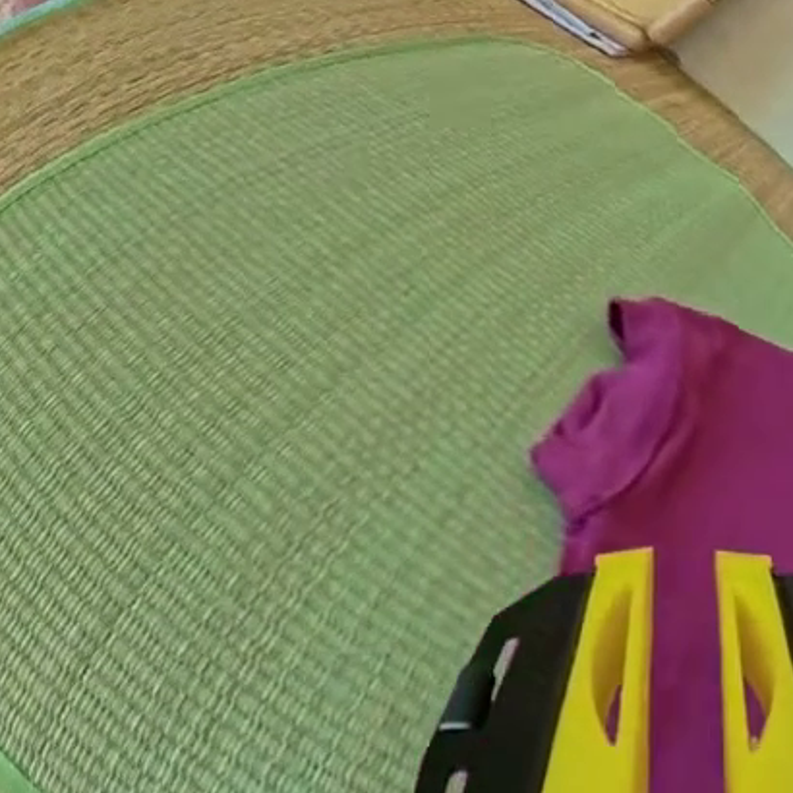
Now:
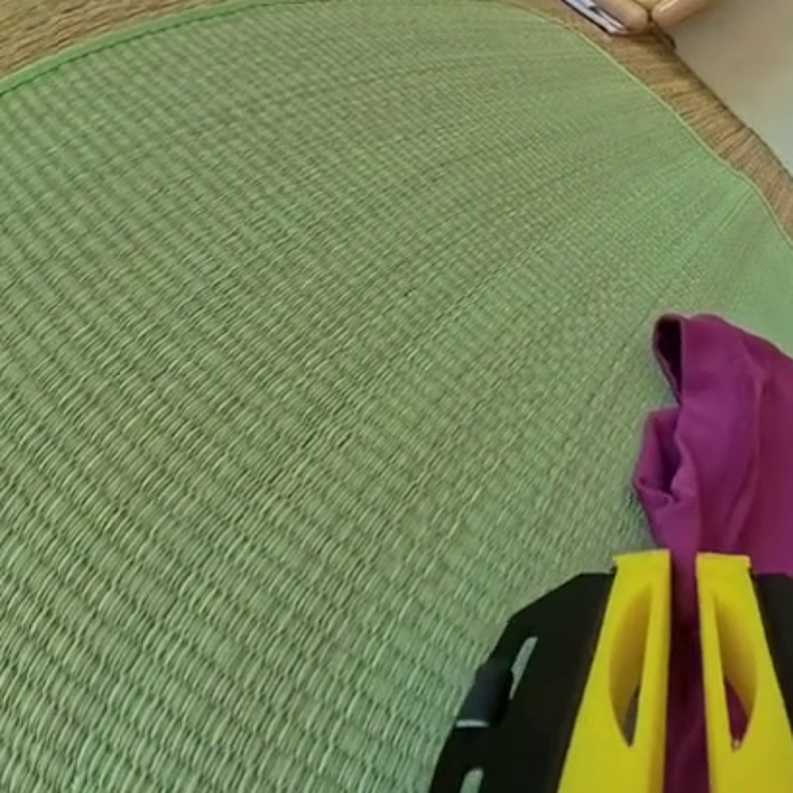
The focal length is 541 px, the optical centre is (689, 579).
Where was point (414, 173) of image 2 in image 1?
[406, 201]
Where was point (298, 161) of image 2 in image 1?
[310, 199]
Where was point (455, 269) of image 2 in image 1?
[437, 276]
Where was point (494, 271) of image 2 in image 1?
[471, 276]
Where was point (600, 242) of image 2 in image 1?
[574, 246]
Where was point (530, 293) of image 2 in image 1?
[503, 291]
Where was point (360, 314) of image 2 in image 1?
[356, 314]
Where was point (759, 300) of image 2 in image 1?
[741, 289]
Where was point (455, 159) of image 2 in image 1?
[442, 186]
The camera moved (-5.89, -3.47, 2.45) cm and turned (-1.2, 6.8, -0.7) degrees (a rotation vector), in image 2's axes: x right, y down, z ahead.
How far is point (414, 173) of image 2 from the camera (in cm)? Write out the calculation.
In image 1: (406, 201)
Lens distortion: too large to triangulate
Depth by eye ~ 19.3 cm
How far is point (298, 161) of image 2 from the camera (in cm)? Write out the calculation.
In image 1: (310, 199)
Lens distortion: too large to triangulate
Depth by eye ~ 14.9 cm
